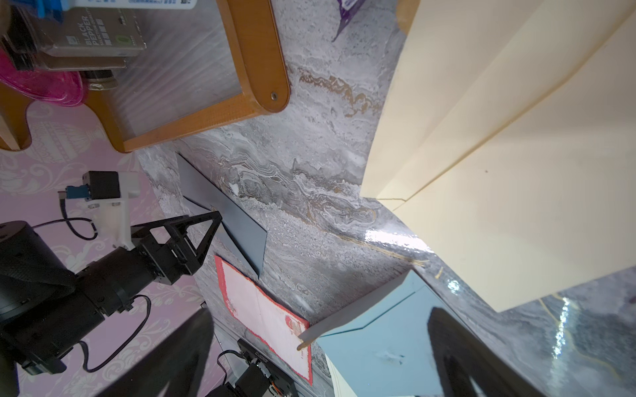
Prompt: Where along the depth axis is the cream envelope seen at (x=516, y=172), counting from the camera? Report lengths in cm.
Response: 12.0 centimeters.

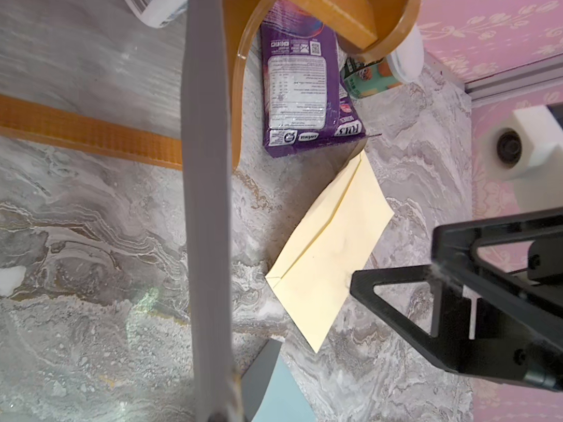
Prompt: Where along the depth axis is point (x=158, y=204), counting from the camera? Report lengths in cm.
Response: 26.1 centimeters.

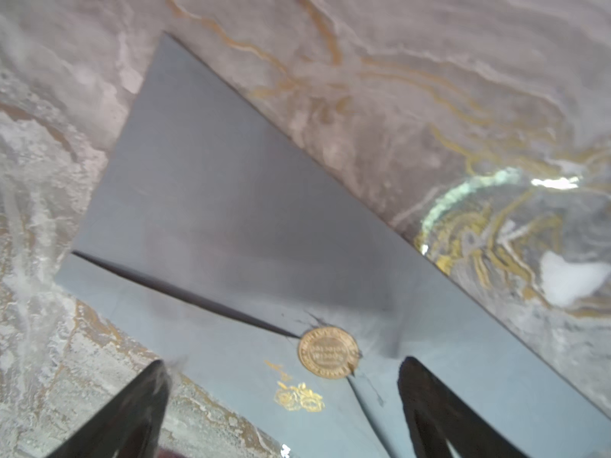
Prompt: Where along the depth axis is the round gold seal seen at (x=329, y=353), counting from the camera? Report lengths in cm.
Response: 11.3 centimeters.

